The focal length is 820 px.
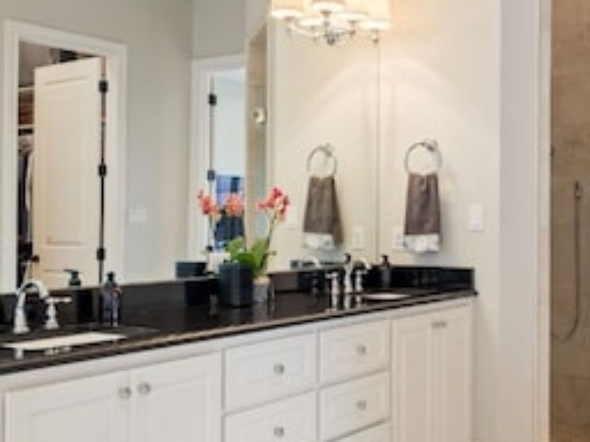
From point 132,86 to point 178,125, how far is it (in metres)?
0.24

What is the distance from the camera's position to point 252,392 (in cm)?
260

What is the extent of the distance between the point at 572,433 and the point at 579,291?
31.5 inches

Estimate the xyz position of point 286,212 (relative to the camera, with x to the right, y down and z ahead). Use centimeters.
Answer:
(-3, -4, 370)

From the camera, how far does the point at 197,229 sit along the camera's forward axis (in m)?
3.16

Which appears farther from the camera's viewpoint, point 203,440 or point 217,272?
point 217,272

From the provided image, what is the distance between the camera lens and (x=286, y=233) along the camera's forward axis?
376cm

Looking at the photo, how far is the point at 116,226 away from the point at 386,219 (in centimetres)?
161

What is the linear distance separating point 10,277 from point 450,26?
7.64 ft

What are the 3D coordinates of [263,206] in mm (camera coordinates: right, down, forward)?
(-124, -63, 3432)

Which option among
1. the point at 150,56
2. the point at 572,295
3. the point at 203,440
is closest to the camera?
the point at 203,440

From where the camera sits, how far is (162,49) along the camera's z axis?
3.06 metres

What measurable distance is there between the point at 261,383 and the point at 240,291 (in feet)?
1.94

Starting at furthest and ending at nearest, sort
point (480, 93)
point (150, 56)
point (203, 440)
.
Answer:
point (480, 93) > point (150, 56) > point (203, 440)

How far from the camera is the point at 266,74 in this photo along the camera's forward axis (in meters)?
3.55

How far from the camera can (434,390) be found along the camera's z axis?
11.5 feet

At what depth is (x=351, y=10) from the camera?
378 cm

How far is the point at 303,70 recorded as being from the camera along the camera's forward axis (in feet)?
12.4

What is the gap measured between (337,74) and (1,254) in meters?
1.92

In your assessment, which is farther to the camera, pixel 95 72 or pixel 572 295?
pixel 572 295

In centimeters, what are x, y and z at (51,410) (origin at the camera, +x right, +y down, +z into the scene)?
(-58, 45, 202)

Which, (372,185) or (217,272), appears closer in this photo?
(217,272)

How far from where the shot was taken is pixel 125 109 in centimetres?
293
